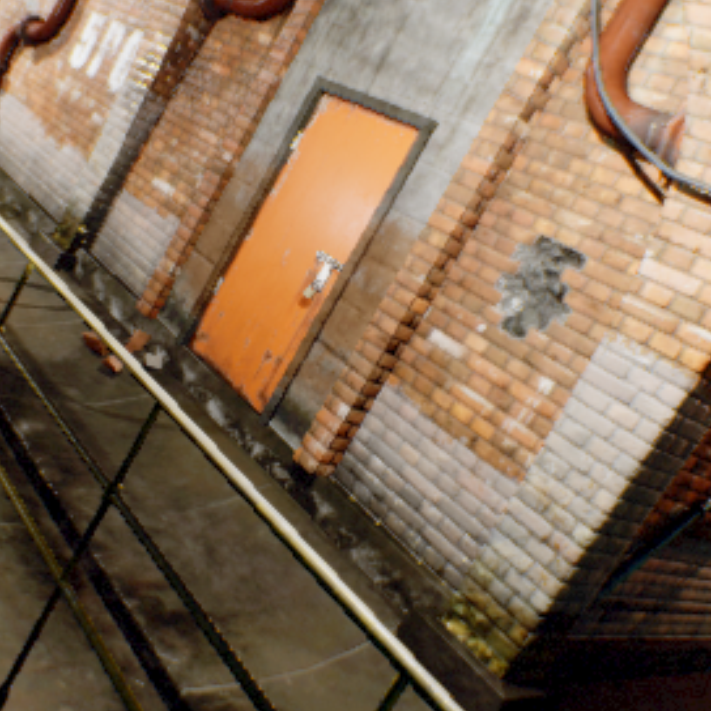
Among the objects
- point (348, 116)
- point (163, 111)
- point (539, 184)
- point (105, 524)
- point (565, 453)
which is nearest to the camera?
point (565, 453)

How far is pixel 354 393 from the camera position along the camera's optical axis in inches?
196

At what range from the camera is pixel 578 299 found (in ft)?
14.5

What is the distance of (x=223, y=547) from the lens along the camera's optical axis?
15.2ft

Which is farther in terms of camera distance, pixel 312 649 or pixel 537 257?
pixel 537 257

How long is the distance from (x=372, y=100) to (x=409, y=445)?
7.63ft

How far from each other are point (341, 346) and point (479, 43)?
2.05 meters

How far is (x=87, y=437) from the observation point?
5.15 m

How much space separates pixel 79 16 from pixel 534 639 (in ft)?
26.3

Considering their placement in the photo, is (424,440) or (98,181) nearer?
(424,440)

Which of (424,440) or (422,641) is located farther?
(424,440)

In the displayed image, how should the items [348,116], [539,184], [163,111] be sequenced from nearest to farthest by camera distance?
1. [539,184]
2. [348,116]
3. [163,111]

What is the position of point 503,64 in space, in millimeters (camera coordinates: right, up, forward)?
(858, 1741, 4960)

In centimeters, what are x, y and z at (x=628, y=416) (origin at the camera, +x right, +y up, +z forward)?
(122, -27, 391)

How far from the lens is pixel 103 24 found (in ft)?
27.8

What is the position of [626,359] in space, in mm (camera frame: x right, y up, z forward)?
(1229, -6, 3967)

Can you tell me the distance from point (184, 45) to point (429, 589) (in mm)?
5140

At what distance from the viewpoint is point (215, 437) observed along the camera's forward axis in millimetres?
5523

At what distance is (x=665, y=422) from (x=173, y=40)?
5.35 meters

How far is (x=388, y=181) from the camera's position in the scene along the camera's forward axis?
5.35 meters

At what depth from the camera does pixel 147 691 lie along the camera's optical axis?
353 centimetres

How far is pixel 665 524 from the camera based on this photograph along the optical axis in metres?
4.97

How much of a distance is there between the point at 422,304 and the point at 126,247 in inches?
132
